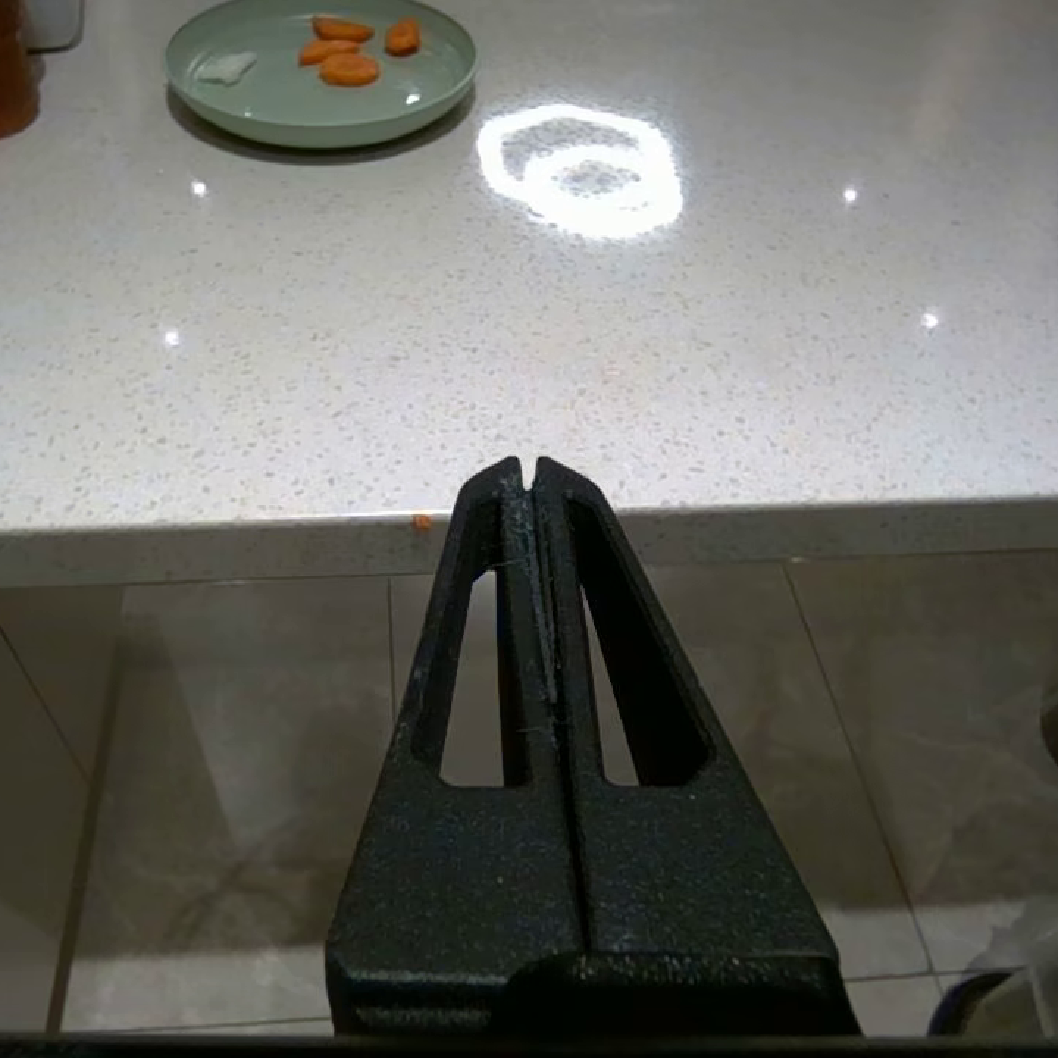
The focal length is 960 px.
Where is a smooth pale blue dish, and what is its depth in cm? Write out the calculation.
Pixel: (278, 108)
Edge pixels: (166, 74), (473, 74)
Span in the image = 473 - 166 = 307 px
Real span ≈ 18.9 cm
Distance = focal length · real span / span in the image = 960 · 18.9 / 307 = 59.1 cm
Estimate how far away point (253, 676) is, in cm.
131.7
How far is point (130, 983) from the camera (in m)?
1.06
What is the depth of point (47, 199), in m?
0.53
